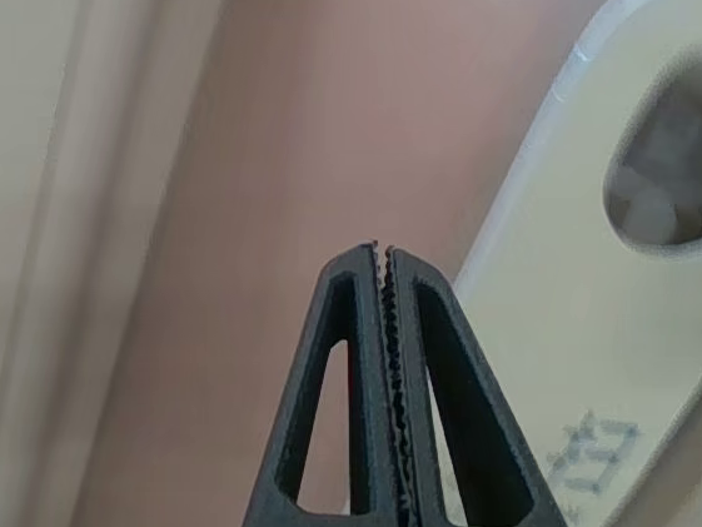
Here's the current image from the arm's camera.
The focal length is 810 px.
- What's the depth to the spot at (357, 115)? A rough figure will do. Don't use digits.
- four hundred forty-two millimetres
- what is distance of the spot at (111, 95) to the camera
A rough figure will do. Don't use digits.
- five hundred twenty-two millimetres
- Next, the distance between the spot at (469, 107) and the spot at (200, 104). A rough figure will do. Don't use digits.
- two hundred seventy-seven millimetres
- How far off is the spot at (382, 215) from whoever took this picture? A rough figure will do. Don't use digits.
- four hundred twenty-one millimetres
